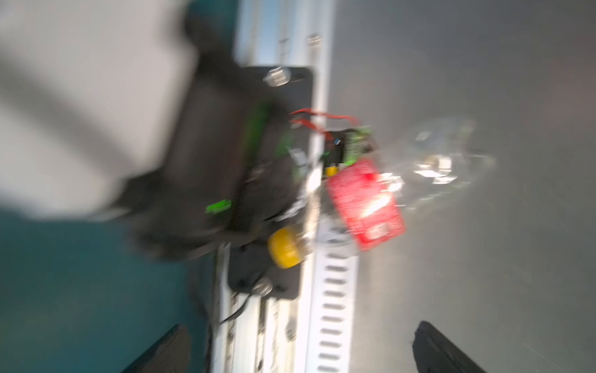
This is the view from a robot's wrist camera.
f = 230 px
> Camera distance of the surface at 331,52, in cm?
21.5
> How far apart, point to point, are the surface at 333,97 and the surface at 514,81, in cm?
15.8
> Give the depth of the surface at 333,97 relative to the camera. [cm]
21.3
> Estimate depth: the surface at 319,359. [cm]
20.6
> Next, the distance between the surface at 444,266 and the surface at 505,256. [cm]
5.2
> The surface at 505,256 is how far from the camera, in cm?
19.2
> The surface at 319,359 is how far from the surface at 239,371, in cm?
7.8
